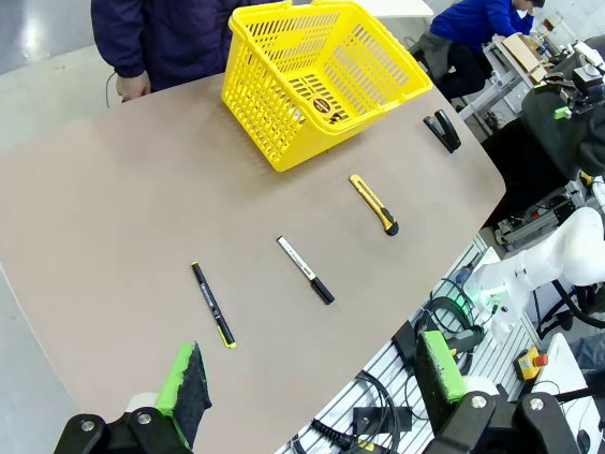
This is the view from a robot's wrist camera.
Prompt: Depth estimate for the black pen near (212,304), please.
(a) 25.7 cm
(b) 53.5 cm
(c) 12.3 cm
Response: (b) 53.5 cm

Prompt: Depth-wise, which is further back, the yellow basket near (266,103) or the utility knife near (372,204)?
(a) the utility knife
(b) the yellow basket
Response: (a) the utility knife

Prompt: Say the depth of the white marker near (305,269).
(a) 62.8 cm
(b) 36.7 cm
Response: (a) 62.8 cm

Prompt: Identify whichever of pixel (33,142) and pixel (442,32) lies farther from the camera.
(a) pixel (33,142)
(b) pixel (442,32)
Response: (b) pixel (442,32)

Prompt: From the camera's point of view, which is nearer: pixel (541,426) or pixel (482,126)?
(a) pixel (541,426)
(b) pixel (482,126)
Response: (a) pixel (541,426)

